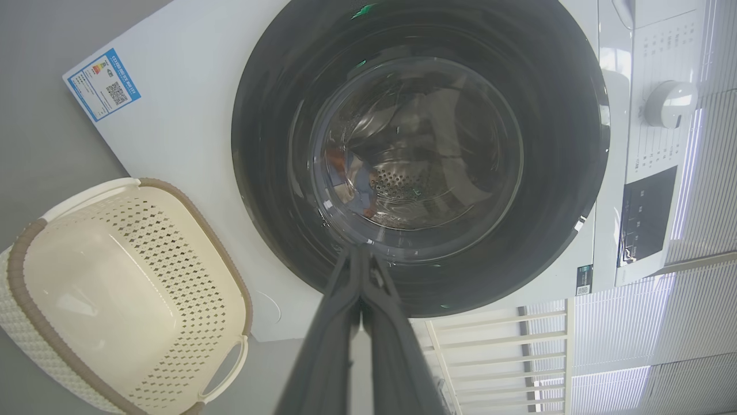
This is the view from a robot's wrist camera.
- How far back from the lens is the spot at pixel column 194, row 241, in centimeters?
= 44.0
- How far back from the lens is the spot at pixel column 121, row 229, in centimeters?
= 42.3
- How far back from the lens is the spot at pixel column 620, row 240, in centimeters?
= 40.4
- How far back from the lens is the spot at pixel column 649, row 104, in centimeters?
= 31.4
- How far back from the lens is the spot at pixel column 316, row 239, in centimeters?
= 42.7
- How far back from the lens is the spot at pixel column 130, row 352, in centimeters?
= 39.7
